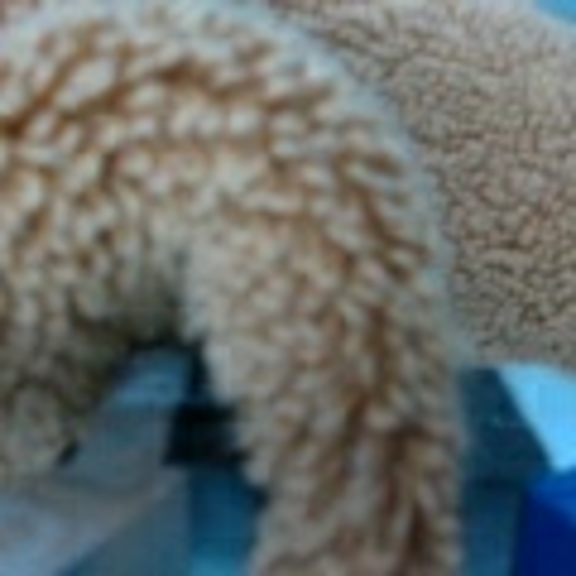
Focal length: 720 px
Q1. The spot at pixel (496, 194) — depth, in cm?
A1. roughly 8.7 centimeters

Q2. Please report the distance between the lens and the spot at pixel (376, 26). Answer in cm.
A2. roughly 8.4 centimeters

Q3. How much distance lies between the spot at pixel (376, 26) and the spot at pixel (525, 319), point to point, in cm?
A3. roughly 3.9 centimeters

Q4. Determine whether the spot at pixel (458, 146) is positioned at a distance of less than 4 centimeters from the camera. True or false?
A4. false

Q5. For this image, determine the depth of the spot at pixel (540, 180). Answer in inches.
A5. roughly 3.4 inches

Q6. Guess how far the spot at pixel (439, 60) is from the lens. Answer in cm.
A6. roughly 8.5 centimeters

